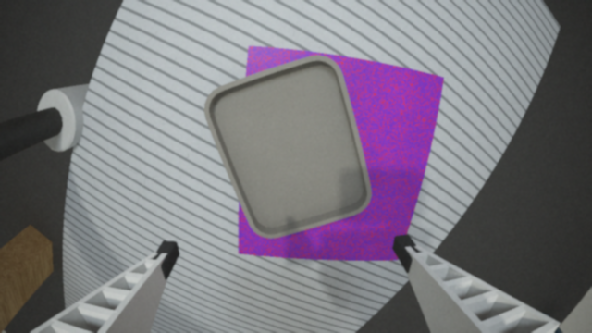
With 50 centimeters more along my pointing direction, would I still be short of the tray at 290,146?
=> no
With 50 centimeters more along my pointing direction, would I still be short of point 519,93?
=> no
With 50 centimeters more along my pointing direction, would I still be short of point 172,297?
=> no
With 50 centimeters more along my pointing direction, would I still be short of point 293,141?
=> no
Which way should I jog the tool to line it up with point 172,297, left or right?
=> Left for point 172,297.
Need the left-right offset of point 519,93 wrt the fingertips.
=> Roughly 35.5 centimeters right for point 519,93.
